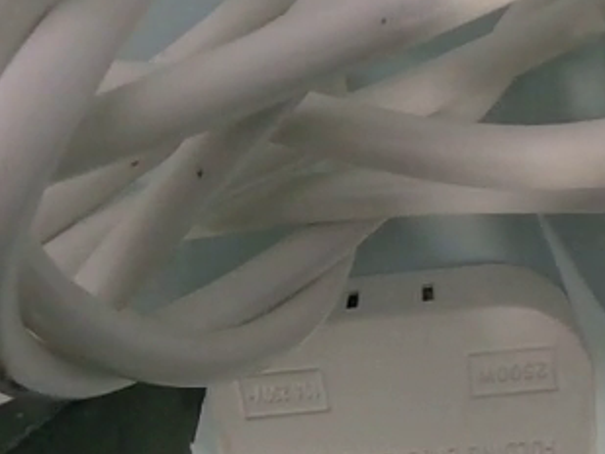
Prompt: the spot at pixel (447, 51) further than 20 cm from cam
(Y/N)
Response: N

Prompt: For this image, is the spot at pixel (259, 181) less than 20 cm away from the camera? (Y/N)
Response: Y

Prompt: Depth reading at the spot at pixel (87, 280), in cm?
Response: 10.9

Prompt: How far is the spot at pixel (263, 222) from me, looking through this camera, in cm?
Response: 12.3

